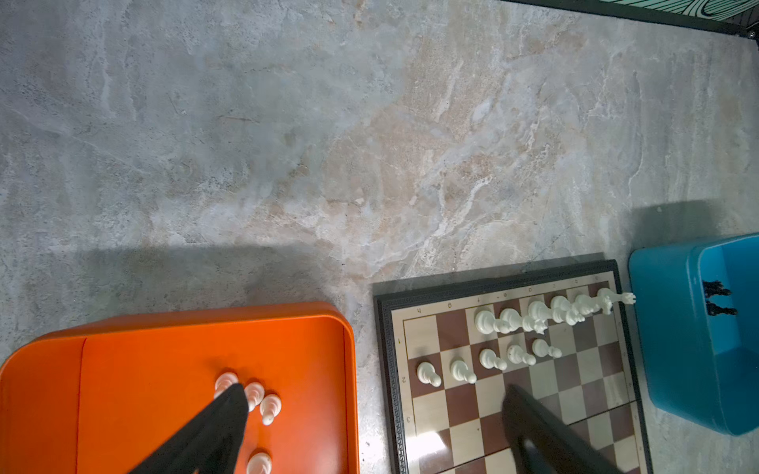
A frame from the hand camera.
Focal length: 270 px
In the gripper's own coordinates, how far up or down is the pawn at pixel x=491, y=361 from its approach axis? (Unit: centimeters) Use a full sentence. The gripper's vertical error to the pawn at pixel x=491, y=361, expressed in its own frame, is 11.1 cm down.
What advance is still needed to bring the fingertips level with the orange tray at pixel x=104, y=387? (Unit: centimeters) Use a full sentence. Along the tool axis, the orange tray at pixel x=104, y=387 sits beyond the tool tip by 6.6 cm.
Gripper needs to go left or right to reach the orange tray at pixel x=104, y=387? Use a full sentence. In this image, the orange tray at pixel x=104, y=387 sits on the gripper's left.
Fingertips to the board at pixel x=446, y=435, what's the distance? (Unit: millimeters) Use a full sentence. The distance separating the board at pixel x=446, y=435 from the fingertips is 188 mm.
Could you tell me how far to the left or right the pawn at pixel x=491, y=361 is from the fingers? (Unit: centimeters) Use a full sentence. The off-center distance of the pawn at pixel x=491, y=361 from the gripper centerline is 10.9 cm right.
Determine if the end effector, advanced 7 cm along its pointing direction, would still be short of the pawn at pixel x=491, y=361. Yes.
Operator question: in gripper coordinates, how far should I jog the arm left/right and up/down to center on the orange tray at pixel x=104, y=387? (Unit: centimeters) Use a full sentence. In the end effector's frame, pointing the fingers straight at the orange tray at pixel x=104, y=387 calls for a shift of 18.9 cm left and 8.1 cm down.
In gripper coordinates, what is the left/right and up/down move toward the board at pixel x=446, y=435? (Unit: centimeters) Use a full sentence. Aligning the claw with the board at pixel x=446, y=435 in gripper coordinates takes 6.6 cm right and 15.8 cm down.
